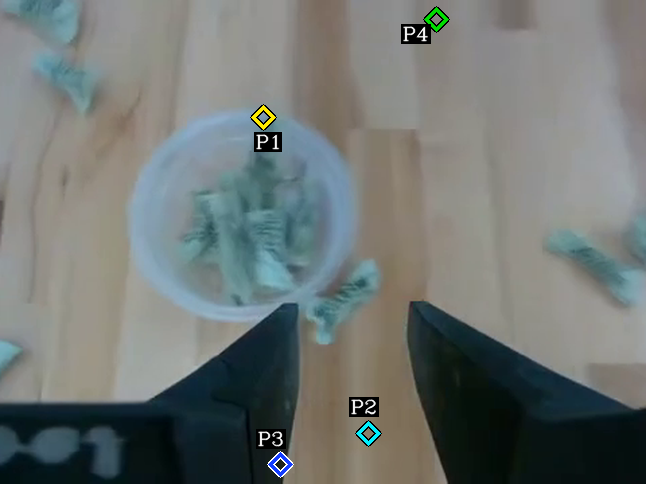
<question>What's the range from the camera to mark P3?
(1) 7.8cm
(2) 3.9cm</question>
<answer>1</answer>
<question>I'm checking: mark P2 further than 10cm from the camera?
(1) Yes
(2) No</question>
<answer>1</answer>
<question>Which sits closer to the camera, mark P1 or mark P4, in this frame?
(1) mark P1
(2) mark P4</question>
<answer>1</answer>
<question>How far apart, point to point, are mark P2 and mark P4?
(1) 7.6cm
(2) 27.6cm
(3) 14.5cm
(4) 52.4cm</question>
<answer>2</answer>
